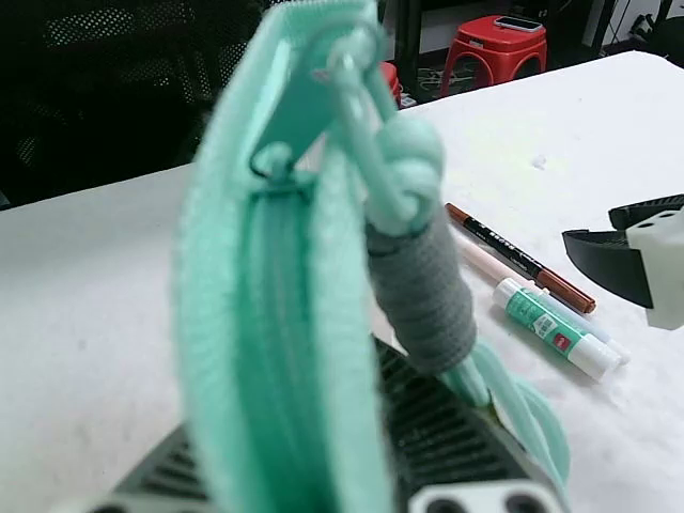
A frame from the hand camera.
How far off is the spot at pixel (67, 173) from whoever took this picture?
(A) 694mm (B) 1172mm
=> A
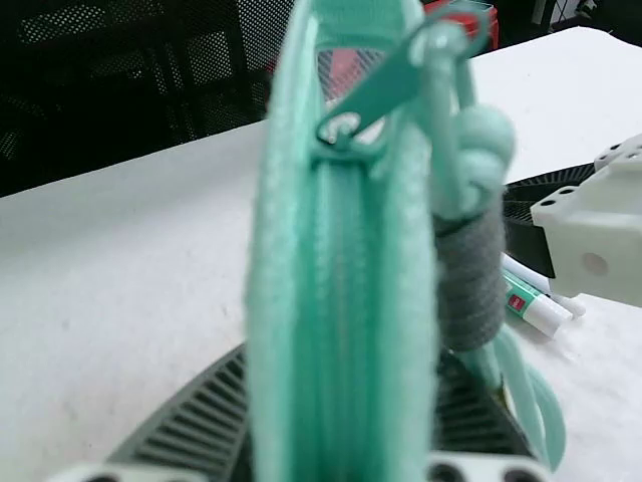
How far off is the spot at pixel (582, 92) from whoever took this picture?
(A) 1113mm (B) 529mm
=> B
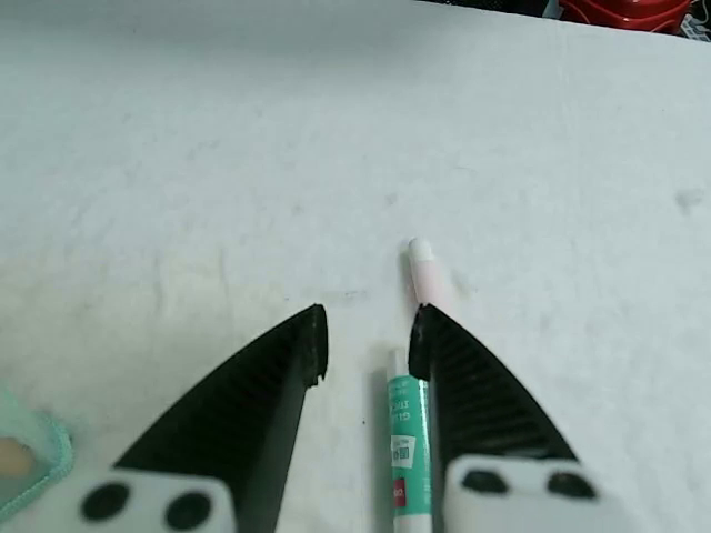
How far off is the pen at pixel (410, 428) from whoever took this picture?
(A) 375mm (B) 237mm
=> B
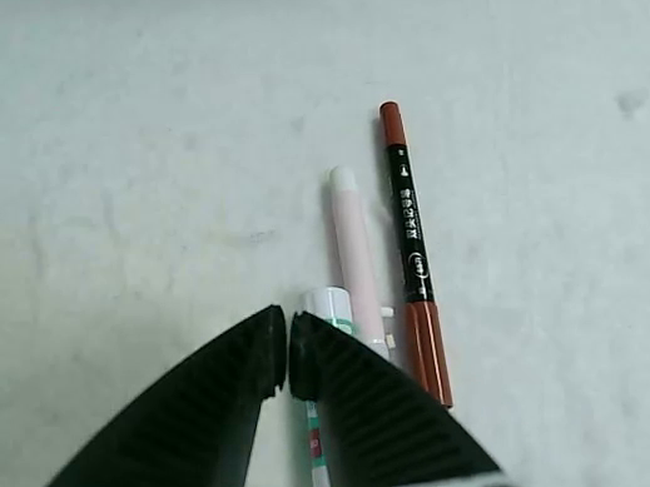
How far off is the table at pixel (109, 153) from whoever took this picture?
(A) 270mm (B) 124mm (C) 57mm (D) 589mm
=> A
